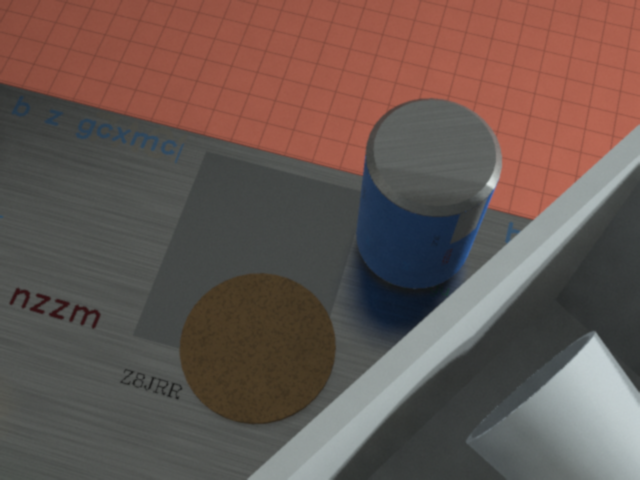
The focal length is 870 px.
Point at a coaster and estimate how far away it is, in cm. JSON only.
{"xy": [257, 348], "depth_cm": 53.2}
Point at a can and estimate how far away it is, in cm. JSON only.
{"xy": [425, 190], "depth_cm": 45.9}
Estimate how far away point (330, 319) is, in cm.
54.0
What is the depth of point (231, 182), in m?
0.585
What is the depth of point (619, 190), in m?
0.379
